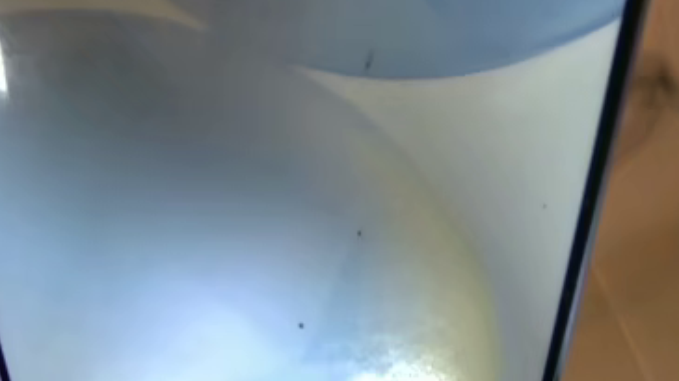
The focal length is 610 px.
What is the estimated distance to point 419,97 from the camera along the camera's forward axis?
0.210 ft

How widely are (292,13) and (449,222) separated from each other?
1.10 inches

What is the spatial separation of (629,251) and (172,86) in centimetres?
96.3

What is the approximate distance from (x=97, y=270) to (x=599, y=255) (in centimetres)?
95.3

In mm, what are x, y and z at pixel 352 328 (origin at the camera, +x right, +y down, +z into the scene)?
(1, 17, 72)

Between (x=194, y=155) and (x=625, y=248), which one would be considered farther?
(x=625, y=248)

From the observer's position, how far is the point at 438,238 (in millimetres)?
69

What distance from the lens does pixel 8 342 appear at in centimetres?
7.0

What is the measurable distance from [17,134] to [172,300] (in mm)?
25

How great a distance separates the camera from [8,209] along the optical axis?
6.5cm

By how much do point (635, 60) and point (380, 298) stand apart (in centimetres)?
33.4

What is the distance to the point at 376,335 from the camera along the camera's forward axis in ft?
0.24

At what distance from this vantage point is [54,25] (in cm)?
5.9

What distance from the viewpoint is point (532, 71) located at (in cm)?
6.4

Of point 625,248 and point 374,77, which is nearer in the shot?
point 374,77

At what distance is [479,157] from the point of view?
6.7 centimetres

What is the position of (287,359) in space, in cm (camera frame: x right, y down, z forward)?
(-0.7, 2.1, 7.3)

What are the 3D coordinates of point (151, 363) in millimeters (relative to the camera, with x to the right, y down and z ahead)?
(-23, 22, 72)

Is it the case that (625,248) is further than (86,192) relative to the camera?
Yes

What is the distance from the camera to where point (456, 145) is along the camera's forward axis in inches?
2.60

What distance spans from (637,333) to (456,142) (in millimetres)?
932
